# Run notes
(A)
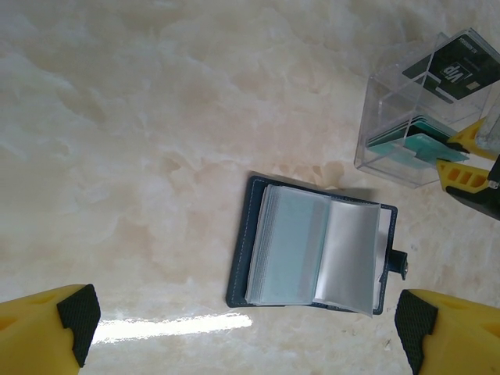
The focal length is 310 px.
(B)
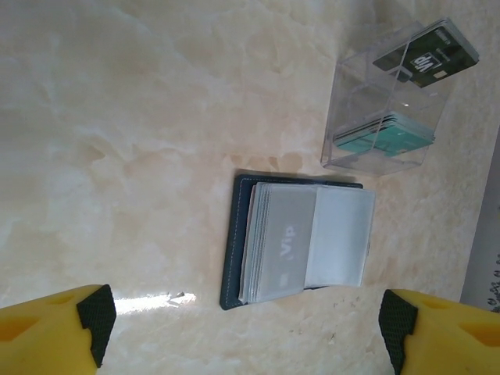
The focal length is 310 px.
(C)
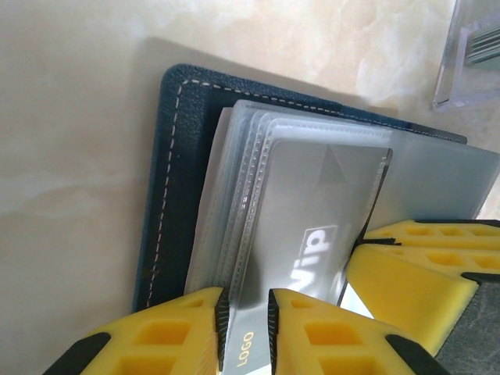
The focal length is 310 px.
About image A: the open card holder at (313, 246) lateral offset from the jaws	right 2.2 in
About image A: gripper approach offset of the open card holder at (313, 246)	5.8 in
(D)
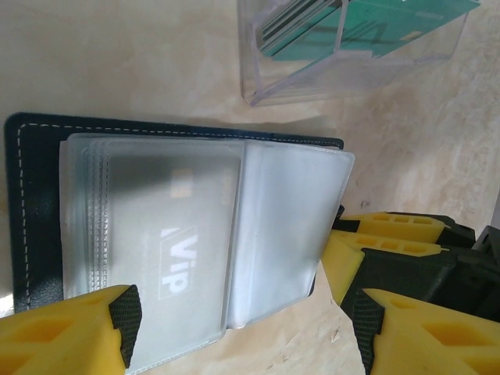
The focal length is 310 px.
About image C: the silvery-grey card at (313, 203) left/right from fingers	right 0.8 in
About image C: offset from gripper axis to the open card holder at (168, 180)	left 0.8 in, up 1.6 in
